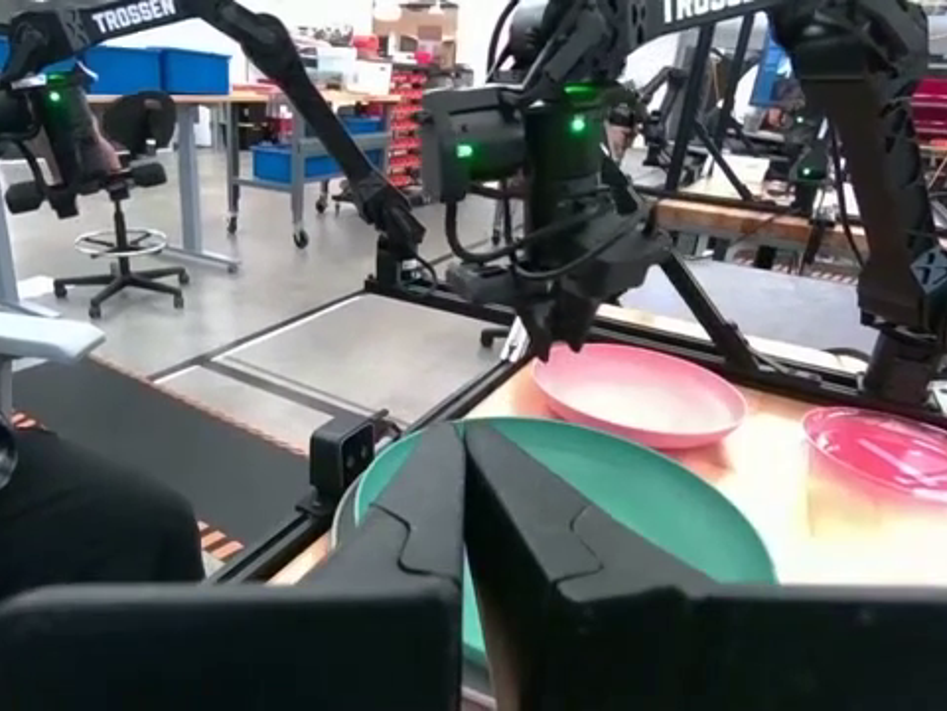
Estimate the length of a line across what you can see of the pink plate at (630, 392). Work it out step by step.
Physical span ≈ 21.8 cm
Edges: (538, 363), (737, 426)
Span in pixels = √((737 − 538)² + (426 − 363)²) = 209 px
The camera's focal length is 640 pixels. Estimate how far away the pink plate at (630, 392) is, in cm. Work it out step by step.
Depth = focal length × physical span ÷ span in pixels = 640 × 21.8 ÷ 209 = 66.8 cm
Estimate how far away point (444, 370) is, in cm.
295.8
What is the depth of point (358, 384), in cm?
278.3
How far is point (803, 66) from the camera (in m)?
0.513
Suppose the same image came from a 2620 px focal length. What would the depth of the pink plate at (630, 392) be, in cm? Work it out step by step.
Depth = focal length × physical span ÷ span in pixels = 2620 × 21.8 ÷ 209 = 273.3 cm
